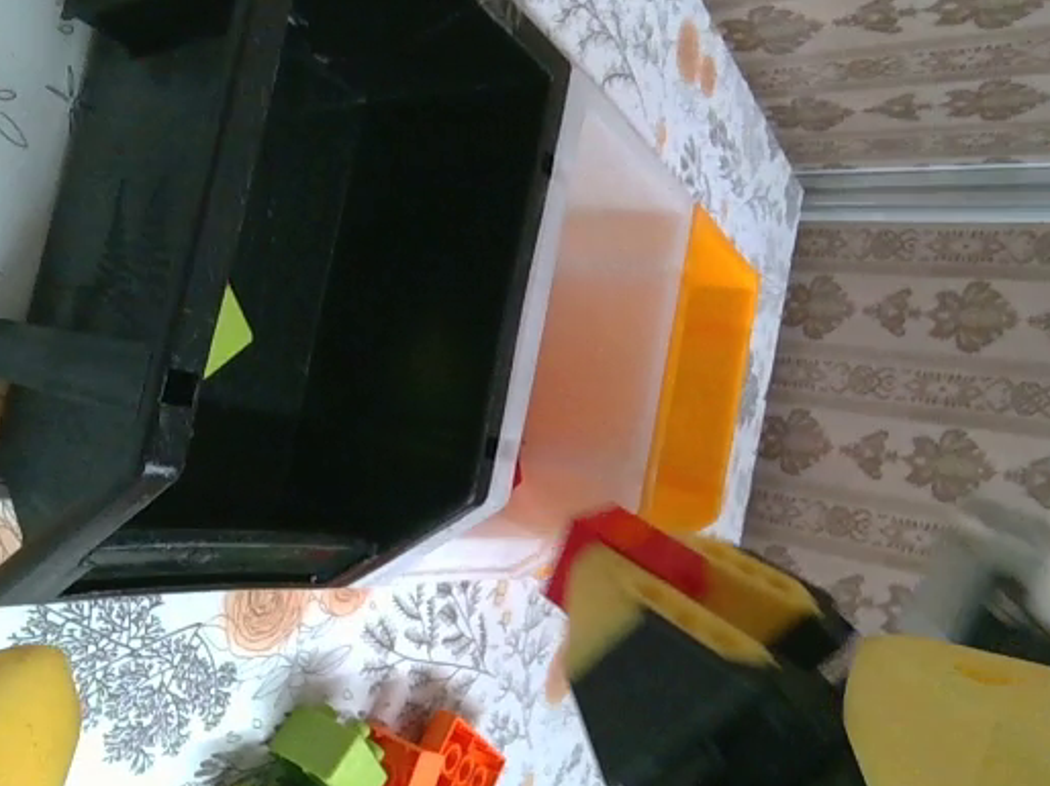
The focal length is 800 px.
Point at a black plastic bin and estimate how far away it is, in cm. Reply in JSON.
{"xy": [319, 123], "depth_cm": 26.8}
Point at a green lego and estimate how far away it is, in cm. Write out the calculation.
Pixel: (338, 752)
Endpoints: (316, 778), (362, 723)
Size in pixels = sqrt((362 - 316)**2 + (778 - 723)**2) = 72 px
Actual size ~ 2.4 cm
Distance from the camera = focal length * actual size / size in pixels = 800 * 2.4 / 72 = 26.7 cm
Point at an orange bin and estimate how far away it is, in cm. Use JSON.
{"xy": [705, 372], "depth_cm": 44.0}
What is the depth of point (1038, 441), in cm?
69.1
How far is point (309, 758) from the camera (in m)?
0.28
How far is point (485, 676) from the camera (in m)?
0.41
